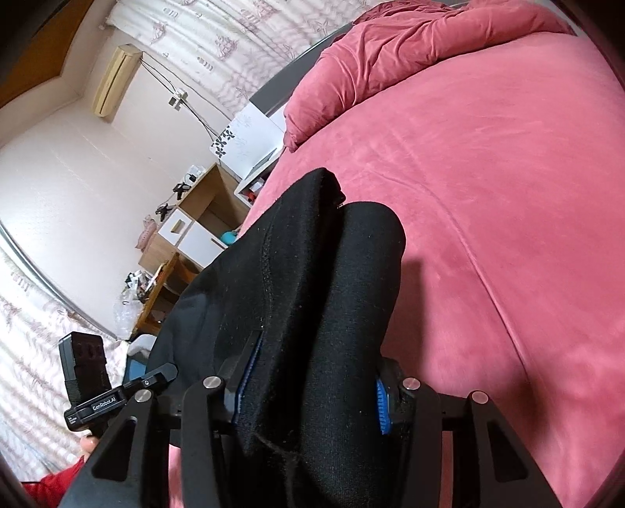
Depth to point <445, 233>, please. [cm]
19.1
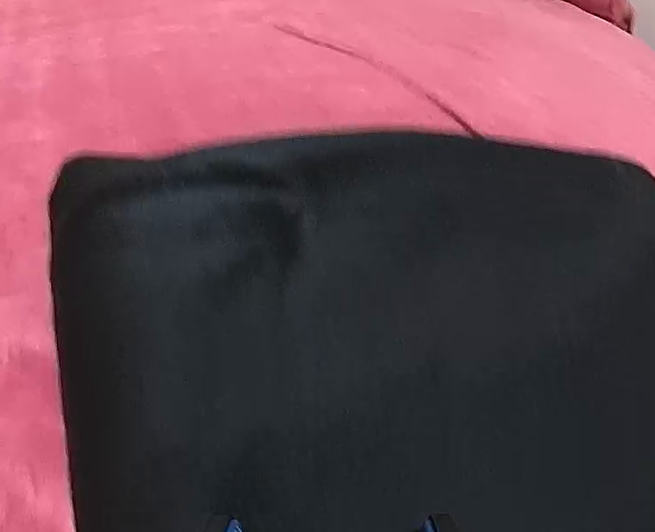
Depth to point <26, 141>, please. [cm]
32.1
